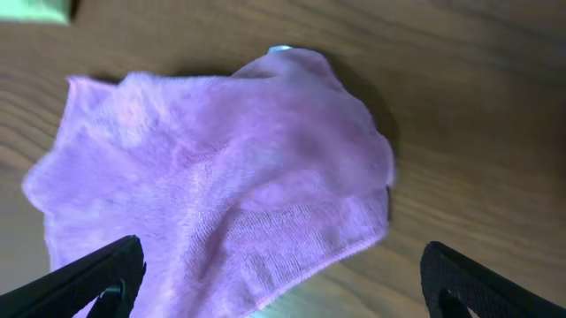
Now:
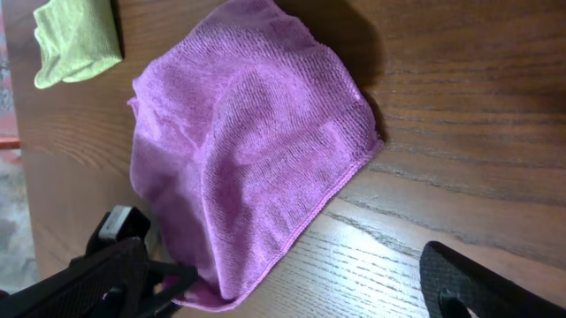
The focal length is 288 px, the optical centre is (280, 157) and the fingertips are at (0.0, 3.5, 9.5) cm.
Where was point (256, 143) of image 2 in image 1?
[277, 194]
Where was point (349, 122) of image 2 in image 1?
[373, 200]
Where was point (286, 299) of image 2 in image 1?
out of view
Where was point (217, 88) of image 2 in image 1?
[252, 127]
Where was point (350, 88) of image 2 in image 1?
[387, 175]
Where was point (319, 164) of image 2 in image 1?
[326, 227]
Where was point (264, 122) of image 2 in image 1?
[297, 178]
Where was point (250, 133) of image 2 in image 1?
[274, 183]
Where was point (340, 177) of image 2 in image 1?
[352, 244]
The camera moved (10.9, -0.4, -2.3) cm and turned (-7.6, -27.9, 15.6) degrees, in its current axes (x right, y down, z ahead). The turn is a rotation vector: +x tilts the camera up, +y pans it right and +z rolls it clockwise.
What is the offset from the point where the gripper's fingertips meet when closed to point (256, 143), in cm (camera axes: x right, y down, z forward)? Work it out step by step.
Match in image 1: (277, 194)
Lens distortion: small
Corrected for the turn = (277, 194) rotated by (7.6, 27.9, -15.6) degrees = (433, 136)
Disparity in x = 433 − 256 = 177 px
Pixels from centre = 433 − 280 = 153 px
Depth = (focal length × move right − pixels from centre × move ahead) ÷ disparity = (288 × 10.9 − 153 × (-2.3)) ÷ 177 = (3139.2 − (-351.9)) ÷ 177 = 3491.1 ÷ 177 = 19.7 cm
Right of the camera = (x − centre x) × depth ÷ focal length = (256 − 280) × 19.7 ÷ 288 = -1.6 cm
Down from the camera = (y − centre y) × depth ÷ focal length = (143 − 157) × 19.7 ÷ 288 = -1.0 cm
From the fingertips = (right, down, depth) − fingertips = (-1.6, -1.0, 19.7) − (0.0, 3.5, 9.5) = (-1.6, -4.5, 10.2) cm
Is that point where the fingertips would close? no
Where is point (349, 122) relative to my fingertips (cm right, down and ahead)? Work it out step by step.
Match in image 1: (373, 200)
Lens distortion: small
Corrected for the turn = (373, 200) rotated by (7.6, 27.9, -15.6) degrees = (580, 110)
Disparity in x = 580 − 349 = 231 px
Pixels from centre = 580 − 280 = 300 px
Depth = (focal length × move right − pixels from centre × move ahead) ÷ disparity = (288 × 10.9 − 300 × (-2.3)) ÷ 231 = (3139.2 − (-690)) ÷ 231 = 3829.2 ÷ 231 = 16.6 cm
Right of the camera = (x − centre x) × depth ÷ focal length = (349 − 280) × 16.6 ÷ 288 = 4.0 cm
Down from the camera = (y − centre y) × depth ÷ focal length = (122 − 157) × 16.6 ÷ 288 = -2.0 cm
From the fingertips = (right, down, depth) − fingertips = (4.0, -2.0, 16.6) − (0.0, 3.5, 9.5) = (4.0, -5.5, 7.1) cm
Is that point where the fingertips would close? no
